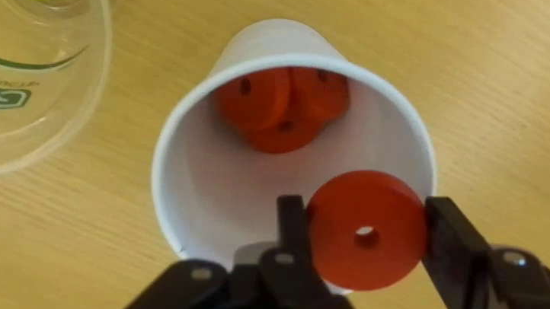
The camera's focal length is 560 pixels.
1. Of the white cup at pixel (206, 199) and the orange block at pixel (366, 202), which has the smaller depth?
Pretty sure it's the orange block.
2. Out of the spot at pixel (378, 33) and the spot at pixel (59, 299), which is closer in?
The spot at pixel (378, 33), by the look of it.
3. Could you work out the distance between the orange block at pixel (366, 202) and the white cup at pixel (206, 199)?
roughly 7.4 cm
